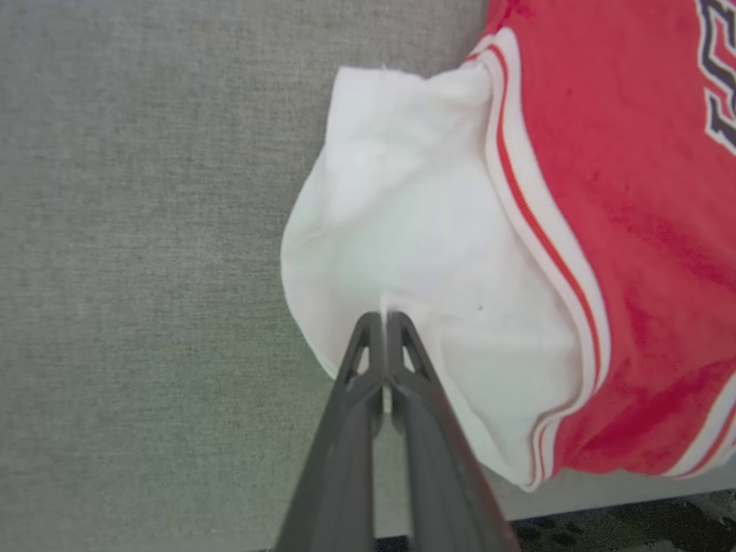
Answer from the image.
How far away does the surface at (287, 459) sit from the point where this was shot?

The surface at (287, 459) sits about 119 millimeters away.

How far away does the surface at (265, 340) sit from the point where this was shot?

The surface at (265, 340) sits about 117 millimeters away.

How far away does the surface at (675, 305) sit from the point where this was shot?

The surface at (675, 305) sits about 129 millimeters away.

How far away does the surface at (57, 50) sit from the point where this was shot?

The surface at (57, 50) sits about 111 millimeters away.

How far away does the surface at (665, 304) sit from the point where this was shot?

The surface at (665, 304) sits about 129 millimeters away.

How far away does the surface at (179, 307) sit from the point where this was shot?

The surface at (179, 307) sits about 114 millimeters away.

